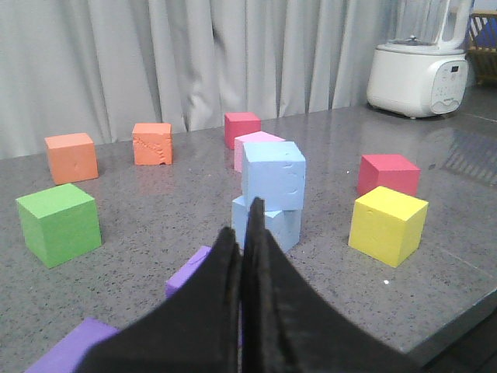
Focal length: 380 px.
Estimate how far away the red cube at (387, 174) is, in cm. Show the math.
Real size ≈ 8.3 cm
Edges: (359, 174), (419, 175)
Size in pixels = √((419 − 359)² + (175 − 174)²) = 60 px
Distance = focal length × real size / size in pixels = 380 × 8.3 / 60 = 52.6 cm
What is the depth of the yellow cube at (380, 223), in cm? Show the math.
Real size ≈ 8.3 cm
Edges: (352, 214), (420, 237)
Size in pixels = √((420 − 352)² + (237 − 214)²) = 72 px
Distance = focal length × real size / size in pixels = 380 × 8.3 / 72 = 43.8 cm
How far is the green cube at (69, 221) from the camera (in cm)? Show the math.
Real size ≈ 8.2 cm
Edges: (24, 235), (97, 214)
Size in pixels = √((97 − 24)² + (235 − 214)²) = 76 px
Distance = focal length × real size / size in pixels = 380 × 8.2 / 76 = 41.0 cm
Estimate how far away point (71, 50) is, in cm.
68.2
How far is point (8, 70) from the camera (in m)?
0.641
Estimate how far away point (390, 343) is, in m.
0.329
